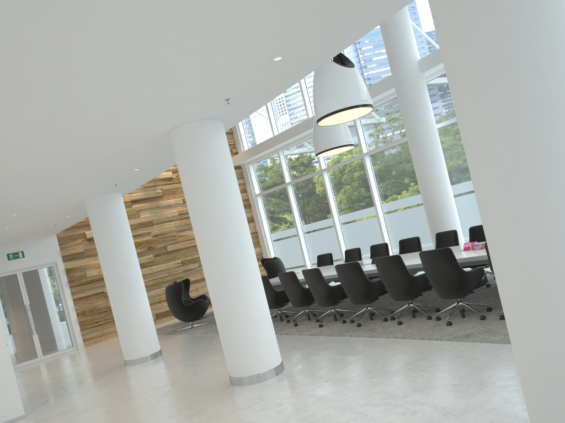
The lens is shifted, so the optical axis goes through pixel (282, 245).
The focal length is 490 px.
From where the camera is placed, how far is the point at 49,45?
313 centimetres

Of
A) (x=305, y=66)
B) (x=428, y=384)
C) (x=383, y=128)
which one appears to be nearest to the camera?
(x=428, y=384)

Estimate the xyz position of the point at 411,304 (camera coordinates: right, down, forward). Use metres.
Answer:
(1.81, 0.83, 6.84)

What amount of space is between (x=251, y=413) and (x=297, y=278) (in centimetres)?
387

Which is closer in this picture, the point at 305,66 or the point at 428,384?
the point at 428,384

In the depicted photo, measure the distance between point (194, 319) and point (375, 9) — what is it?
893 centimetres

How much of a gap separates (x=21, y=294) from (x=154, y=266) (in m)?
3.52

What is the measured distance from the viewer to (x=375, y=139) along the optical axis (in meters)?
12.5

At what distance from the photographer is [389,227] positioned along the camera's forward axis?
501 inches

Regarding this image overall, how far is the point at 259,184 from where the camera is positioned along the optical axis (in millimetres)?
16325

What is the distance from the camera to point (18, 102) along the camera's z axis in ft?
12.7

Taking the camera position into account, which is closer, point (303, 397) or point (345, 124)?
point (303, 397)

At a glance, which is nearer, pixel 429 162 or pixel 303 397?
pixel 303 397

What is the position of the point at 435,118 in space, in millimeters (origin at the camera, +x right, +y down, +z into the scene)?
(3471, -2889, 11093)

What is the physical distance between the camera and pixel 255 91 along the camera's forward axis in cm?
508

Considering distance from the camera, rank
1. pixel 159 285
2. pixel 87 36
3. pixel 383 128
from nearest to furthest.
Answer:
pixel 87 36, pixel 383 128, pixel 159 285

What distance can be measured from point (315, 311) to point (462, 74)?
642 centimetres

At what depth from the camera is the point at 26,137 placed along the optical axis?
4.76 m

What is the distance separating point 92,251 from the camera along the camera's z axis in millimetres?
13418

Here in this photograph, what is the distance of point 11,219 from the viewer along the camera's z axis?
9072mm

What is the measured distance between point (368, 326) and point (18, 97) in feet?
17.0

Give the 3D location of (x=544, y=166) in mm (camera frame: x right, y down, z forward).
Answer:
(1293, -392, 2416)

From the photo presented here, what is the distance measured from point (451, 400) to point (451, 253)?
7.99 ft
